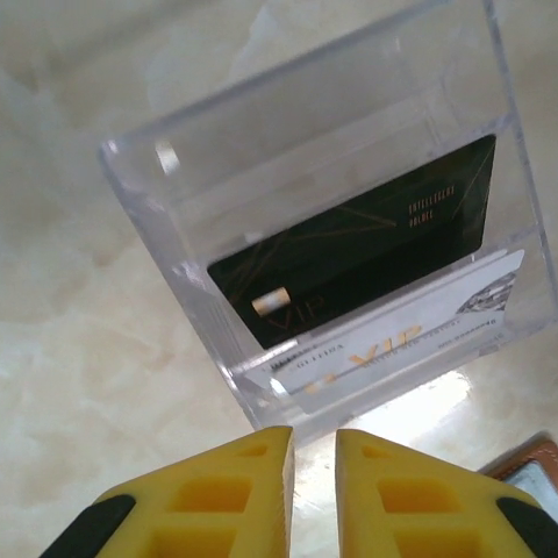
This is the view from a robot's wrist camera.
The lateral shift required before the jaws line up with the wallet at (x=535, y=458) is ten centimetres to the right.
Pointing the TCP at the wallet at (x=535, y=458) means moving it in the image down.
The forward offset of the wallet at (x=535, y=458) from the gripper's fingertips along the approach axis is eight centimetres.
